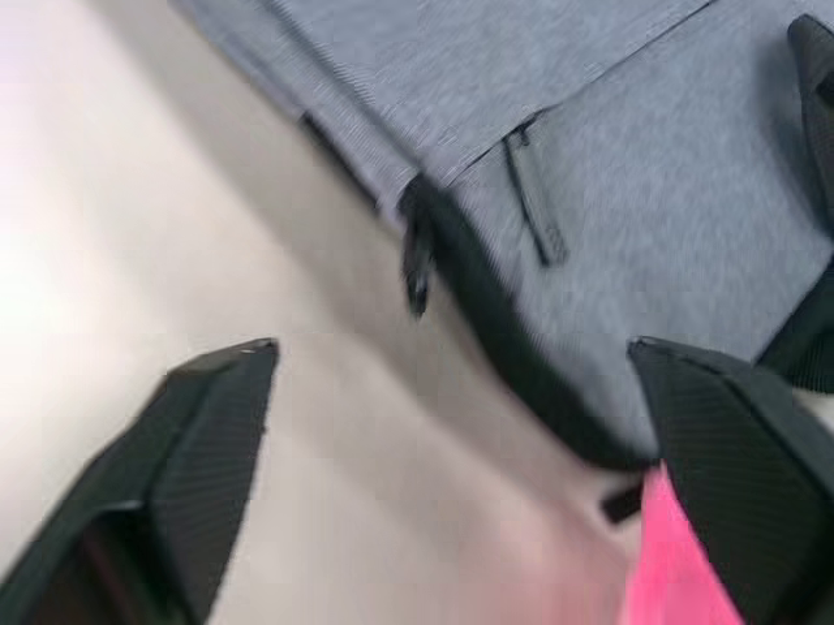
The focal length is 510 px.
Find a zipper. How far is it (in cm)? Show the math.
Location: (525, 172)
Endpoints: (515, 130), (554, 264)
Size in the image = sqrt((554 - 515)**2 + (264 - 130)**2) = 140 px
Real size ~ 3.5 cm
Depth = focal length * real size / size in the image = 510 * 3.5 / 140 = 12.8 cm
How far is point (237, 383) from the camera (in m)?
0.079
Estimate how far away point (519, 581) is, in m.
0.127
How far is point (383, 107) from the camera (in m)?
0.120
